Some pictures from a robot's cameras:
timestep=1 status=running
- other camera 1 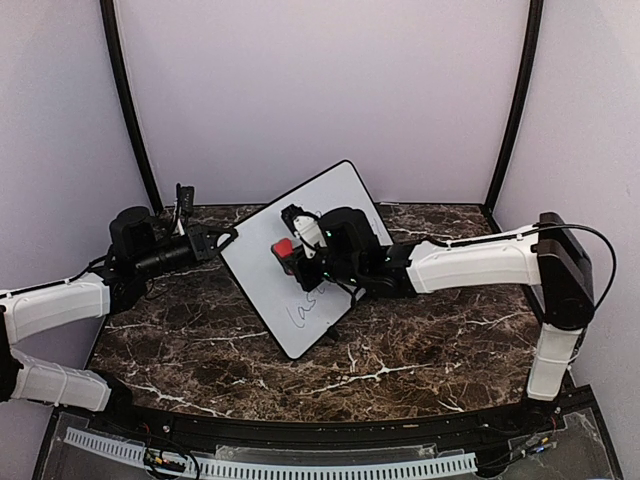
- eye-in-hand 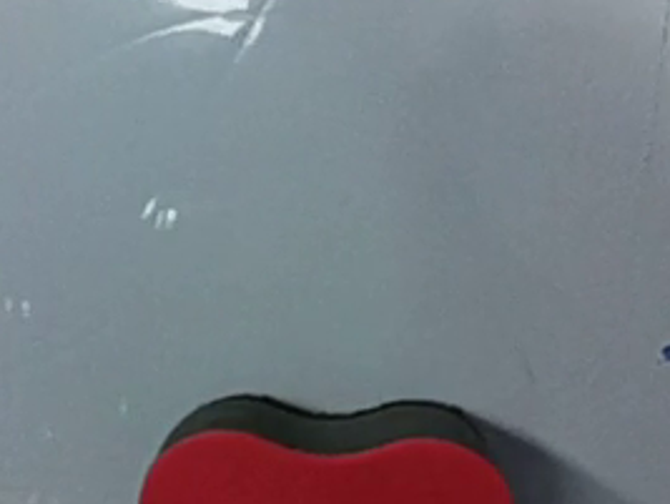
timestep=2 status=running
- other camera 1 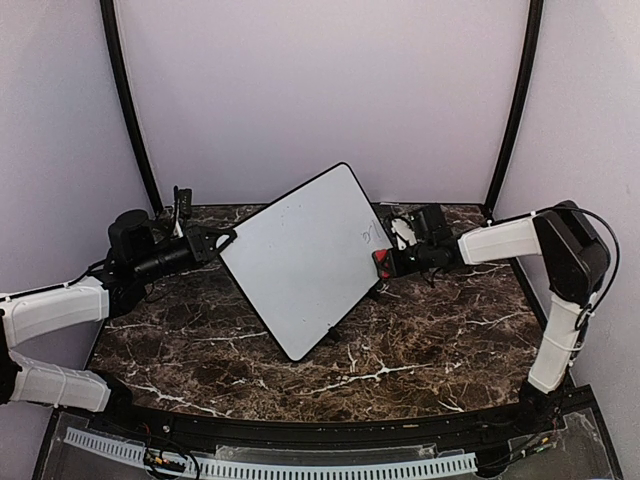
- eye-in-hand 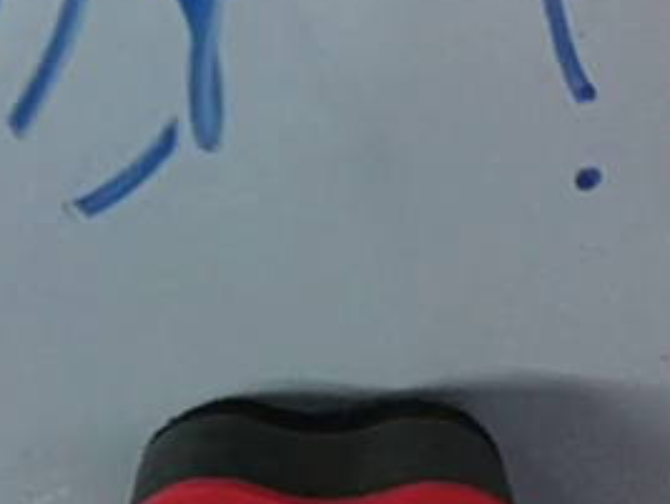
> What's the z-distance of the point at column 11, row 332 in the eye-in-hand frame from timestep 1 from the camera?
96 millimetres.
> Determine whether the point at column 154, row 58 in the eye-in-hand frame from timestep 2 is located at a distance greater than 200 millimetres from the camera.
Nope.
